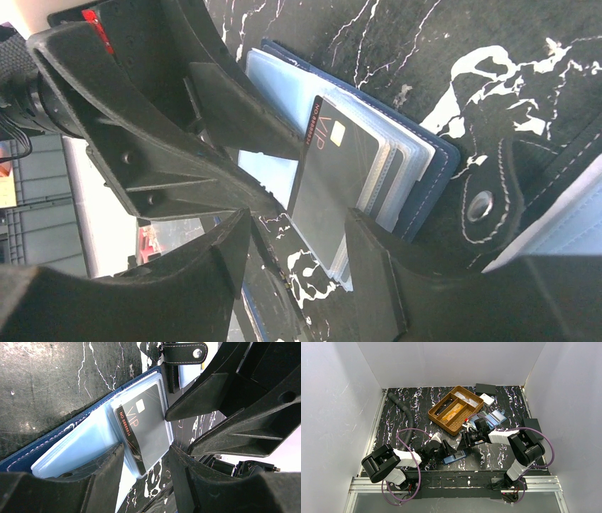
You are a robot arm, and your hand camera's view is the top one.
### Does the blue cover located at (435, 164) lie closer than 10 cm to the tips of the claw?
yes

